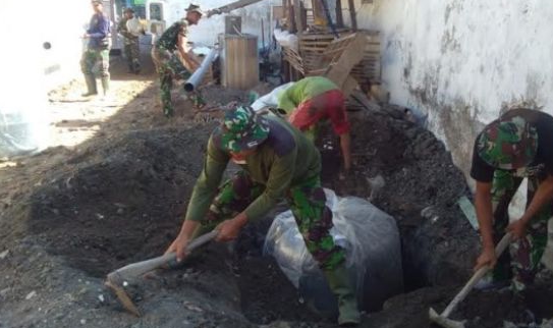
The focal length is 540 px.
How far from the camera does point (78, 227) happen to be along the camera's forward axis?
3813mm

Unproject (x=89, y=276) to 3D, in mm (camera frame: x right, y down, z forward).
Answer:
(-1070, 644, 3166)

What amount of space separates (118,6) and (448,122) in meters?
26.3

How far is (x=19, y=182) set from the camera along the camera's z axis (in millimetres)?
5335

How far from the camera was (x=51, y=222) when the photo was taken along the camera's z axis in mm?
3816

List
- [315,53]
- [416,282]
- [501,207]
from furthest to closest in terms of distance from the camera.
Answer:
1. [315,53]
2. [416,282]
3. [501,207]

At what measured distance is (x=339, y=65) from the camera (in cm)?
613

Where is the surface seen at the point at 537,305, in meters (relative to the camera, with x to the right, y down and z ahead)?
(1.51, 0.82, 3.07)

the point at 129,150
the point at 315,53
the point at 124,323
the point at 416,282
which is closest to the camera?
the point at 124,323

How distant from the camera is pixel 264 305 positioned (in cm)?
349

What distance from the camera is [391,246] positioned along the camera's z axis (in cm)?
391

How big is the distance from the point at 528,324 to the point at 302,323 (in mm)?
1198

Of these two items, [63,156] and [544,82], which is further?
[63,156]

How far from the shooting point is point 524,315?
2.92m

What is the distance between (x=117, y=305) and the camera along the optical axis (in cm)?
286

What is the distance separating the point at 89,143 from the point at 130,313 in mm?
4533

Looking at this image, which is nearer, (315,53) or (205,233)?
(205,233)

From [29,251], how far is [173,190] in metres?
1.46

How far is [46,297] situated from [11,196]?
7.52ft

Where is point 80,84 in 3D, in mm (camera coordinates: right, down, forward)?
(-4242, -1741, 11950)

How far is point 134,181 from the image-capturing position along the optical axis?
14.7ft

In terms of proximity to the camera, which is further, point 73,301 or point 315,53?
point 315,53

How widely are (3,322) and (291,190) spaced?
5.36 ft
